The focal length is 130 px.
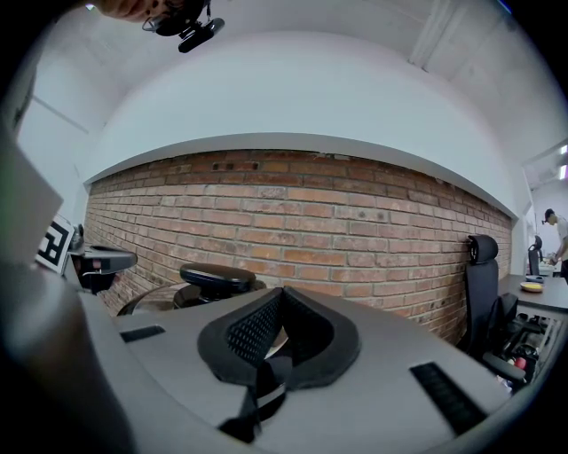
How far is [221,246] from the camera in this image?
492mm

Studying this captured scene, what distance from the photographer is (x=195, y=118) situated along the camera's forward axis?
431 mm

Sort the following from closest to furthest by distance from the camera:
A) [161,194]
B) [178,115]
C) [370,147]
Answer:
1. [370,147]
2. [178,115]
3. [161,194]

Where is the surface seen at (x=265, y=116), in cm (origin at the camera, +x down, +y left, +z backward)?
(-37.9, 6.8, -40.0)

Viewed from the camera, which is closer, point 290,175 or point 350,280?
point 350,280

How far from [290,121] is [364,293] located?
67.1 cm

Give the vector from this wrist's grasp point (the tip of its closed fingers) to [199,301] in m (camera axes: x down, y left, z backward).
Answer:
(0.044, 0.099, -0.029)

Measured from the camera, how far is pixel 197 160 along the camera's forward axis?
1.846 feet

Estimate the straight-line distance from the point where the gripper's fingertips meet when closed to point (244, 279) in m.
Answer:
0.05

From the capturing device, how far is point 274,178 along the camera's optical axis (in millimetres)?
515

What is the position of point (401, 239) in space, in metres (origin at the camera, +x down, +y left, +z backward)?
(0.067, -0.475, -0.446)

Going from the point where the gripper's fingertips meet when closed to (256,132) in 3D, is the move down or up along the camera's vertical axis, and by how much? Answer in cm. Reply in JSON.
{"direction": "up", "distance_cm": 35.8}

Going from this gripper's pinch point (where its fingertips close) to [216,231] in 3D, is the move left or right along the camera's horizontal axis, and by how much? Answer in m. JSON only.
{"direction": "left", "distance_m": 0.268}

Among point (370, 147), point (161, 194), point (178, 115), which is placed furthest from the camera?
point (161, 194)

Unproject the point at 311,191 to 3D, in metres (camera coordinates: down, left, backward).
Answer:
(-0.123, -0.099, -0.498)

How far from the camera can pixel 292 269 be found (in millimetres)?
461

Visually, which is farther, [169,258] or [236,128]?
[169,258]

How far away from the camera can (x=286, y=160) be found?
1.716ft

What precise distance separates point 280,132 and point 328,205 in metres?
0.30

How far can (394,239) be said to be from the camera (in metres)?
0.45

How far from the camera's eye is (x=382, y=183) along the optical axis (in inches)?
18.91

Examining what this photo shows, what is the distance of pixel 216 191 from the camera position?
1.736ft

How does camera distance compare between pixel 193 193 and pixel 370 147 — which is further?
pixel 193 193

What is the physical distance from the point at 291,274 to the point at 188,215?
19.96 inches

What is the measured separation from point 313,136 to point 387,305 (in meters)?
0.70

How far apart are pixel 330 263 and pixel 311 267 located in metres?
0.07

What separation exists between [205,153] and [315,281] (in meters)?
0.75
